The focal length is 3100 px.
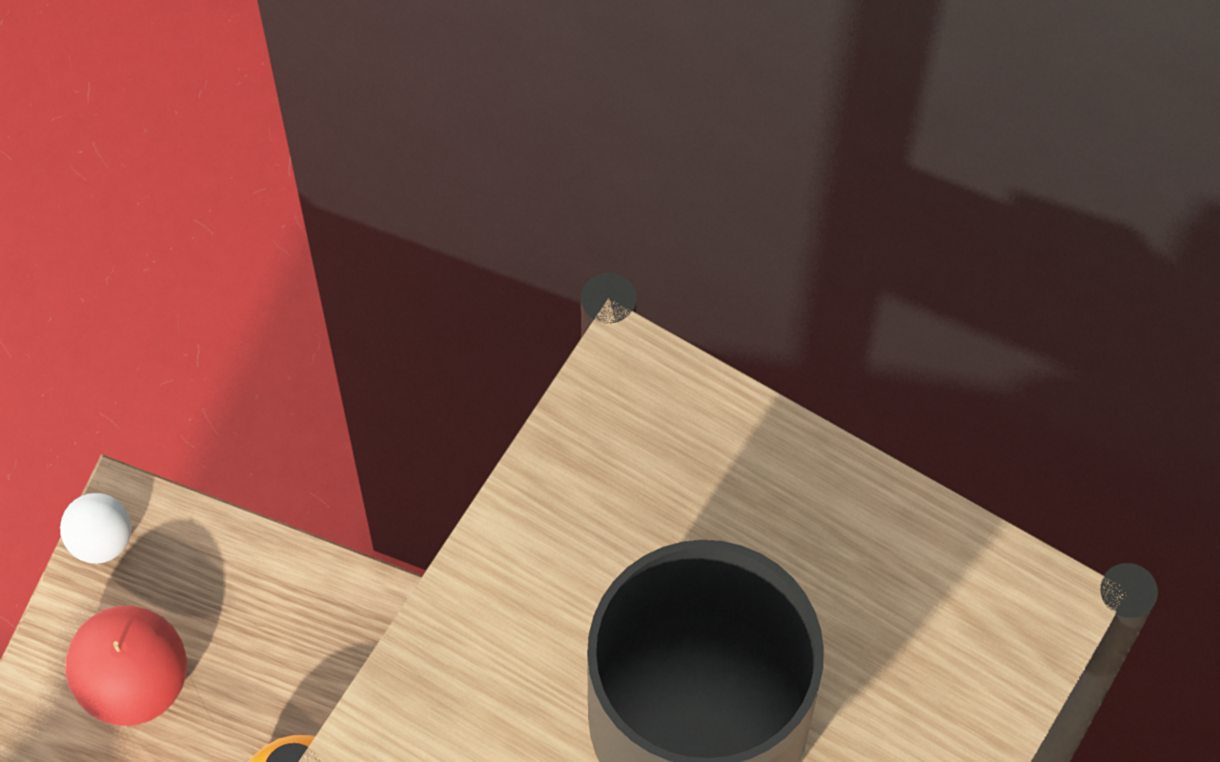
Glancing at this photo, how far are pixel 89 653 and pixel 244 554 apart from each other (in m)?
0.123

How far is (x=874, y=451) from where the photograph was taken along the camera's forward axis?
1.146 metres

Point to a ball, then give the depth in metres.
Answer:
[95,528], 1.749 metres

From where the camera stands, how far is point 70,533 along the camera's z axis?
1753mm

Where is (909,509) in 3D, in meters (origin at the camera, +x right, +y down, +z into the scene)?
(0.110, 0.047, 1.137)

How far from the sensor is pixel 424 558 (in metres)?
2.712

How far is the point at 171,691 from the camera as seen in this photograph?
171.2cm

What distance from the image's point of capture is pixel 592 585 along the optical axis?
112.6 centimetres

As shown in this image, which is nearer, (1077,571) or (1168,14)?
(1077,571)

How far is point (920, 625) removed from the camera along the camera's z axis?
112.0 centimetres

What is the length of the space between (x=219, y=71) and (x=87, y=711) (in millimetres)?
1307

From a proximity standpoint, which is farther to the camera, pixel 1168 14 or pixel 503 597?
pixel 1168 14

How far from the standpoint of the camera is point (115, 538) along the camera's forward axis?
1755mm

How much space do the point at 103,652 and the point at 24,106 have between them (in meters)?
1.312

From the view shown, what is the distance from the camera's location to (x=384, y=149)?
194.6cm

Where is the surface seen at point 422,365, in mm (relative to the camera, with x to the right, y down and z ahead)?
(-137, -12, 2273)

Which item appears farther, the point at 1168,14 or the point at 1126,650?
the point at 1168,14

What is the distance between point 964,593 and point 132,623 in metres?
0.704
